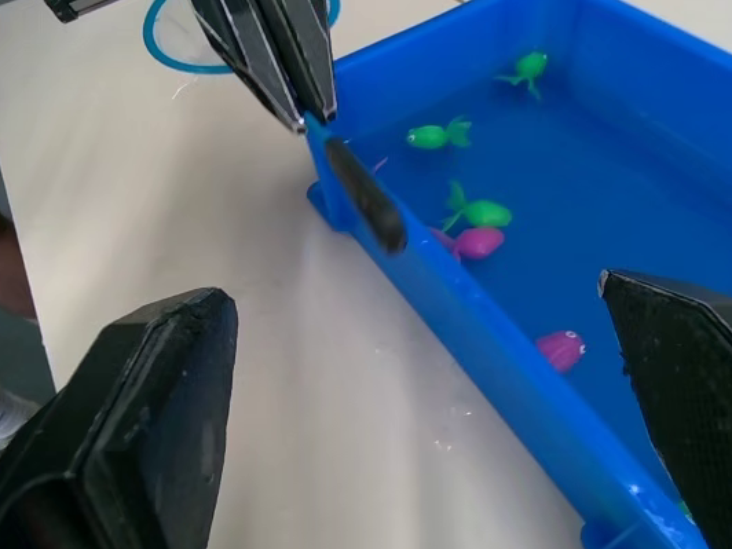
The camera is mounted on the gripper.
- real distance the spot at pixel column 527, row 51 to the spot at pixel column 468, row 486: 24.4 cm
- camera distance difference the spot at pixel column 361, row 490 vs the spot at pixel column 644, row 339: 13.4 cm
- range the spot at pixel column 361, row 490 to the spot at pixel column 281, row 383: 6.3 cm
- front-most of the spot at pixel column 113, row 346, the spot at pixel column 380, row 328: The spot at pixel column 113, row 346
